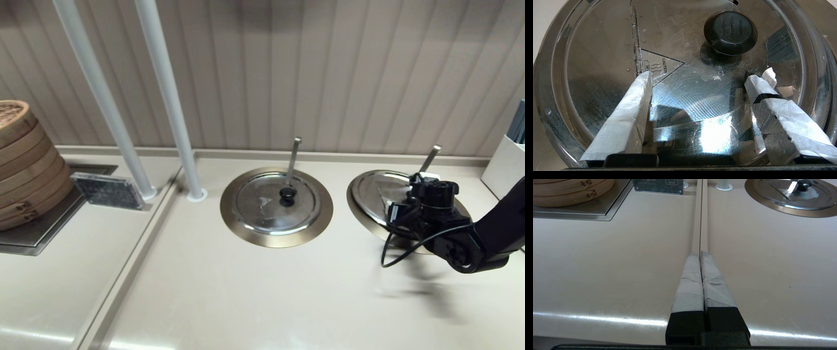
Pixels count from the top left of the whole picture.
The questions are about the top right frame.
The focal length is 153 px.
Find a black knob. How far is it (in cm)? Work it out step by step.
Pixel: (730, 33)
Opposite edges: (704, 33), (757, 33)
Span in the image = 757 - 704 = 53 px
True span ≈ 3.1 cm
Distance from the camera = focal length * true span / span in the image = 153 * 3.1 / 53 = 8.9 cm
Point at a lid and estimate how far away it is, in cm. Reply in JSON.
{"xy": [687, 95], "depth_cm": 9.5}
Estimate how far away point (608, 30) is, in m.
0.105
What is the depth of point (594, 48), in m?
0.100
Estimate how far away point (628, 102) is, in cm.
6.5
